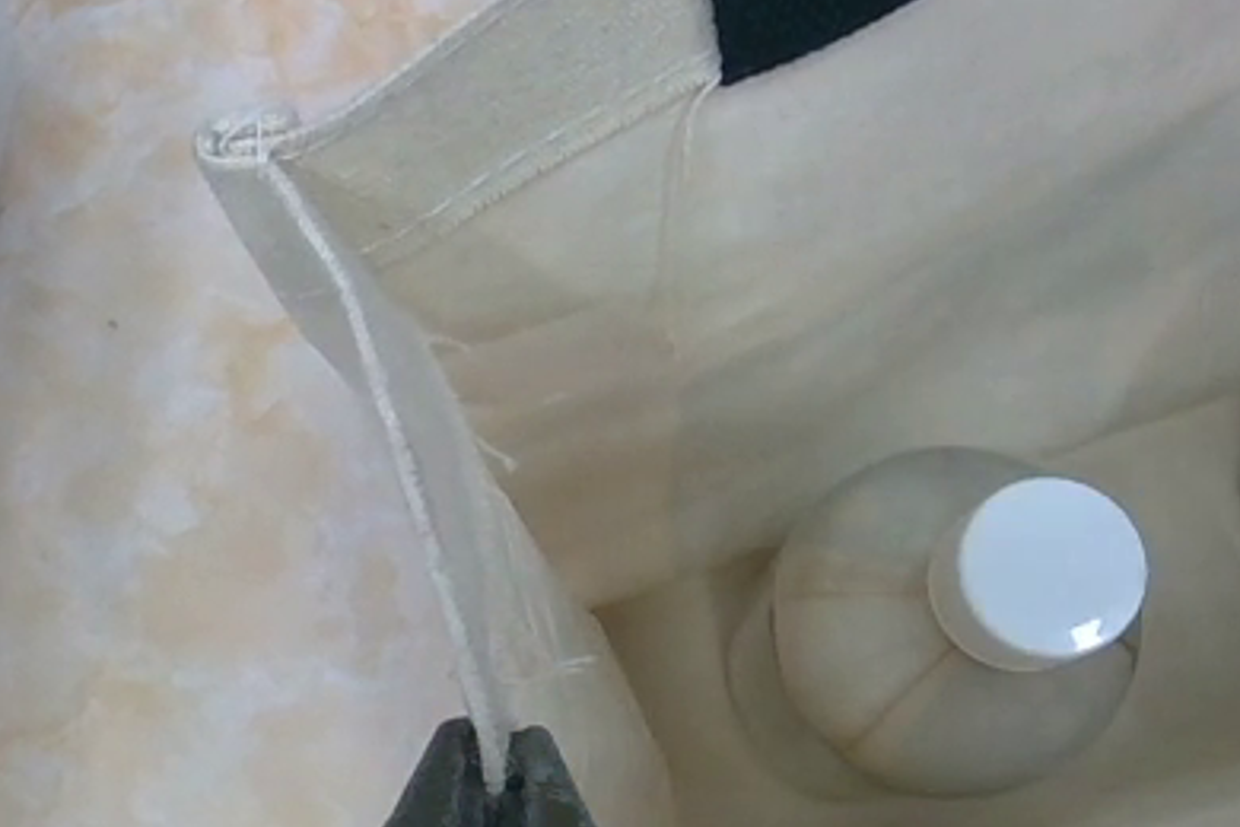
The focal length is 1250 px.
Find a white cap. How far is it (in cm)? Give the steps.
Position in the image: (1038, 580)
Edge pixels: (941, 625), (1134, 528)
Span in the image = √((1134 − 941)² + (625 − 528)²) = 216 px
Physical span ≈ 3.4 cm
Distance from the camera = focal length × physical span ÷ span in the image = 1250 × 3.4 ÷ 216 = 19.7 cm
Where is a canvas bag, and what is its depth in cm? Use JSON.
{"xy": [1066, 151], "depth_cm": 23.2}
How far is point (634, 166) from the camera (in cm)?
18.0
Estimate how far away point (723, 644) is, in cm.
35.0
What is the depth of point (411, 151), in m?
0.156
